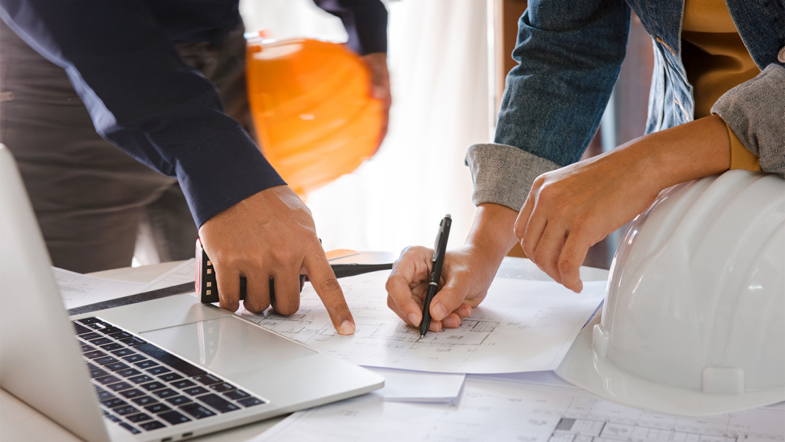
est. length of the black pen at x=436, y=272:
5 inches
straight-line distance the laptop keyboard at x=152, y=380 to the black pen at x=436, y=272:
13 inches
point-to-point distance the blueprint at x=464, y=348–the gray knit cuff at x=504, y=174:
12 inches
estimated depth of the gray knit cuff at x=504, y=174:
40 inches
